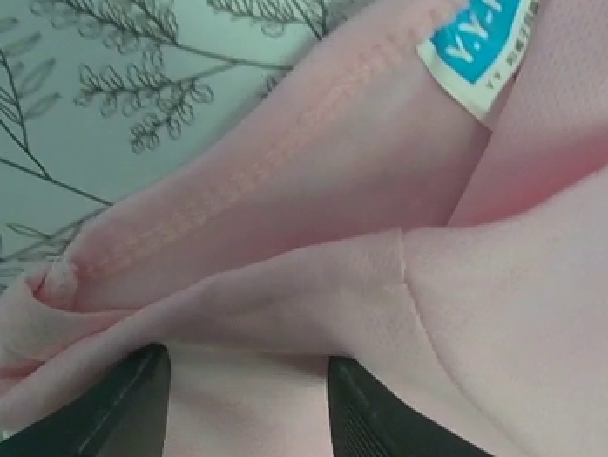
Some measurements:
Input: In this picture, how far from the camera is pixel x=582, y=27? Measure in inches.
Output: 6 in.
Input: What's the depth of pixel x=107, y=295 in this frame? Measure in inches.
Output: 5 in.
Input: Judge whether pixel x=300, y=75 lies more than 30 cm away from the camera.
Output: No.
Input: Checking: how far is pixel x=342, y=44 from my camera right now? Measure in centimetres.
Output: 13 cm.
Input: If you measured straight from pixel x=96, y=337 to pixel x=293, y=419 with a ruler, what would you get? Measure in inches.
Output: 2 in.
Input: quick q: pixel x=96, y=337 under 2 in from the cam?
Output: No.
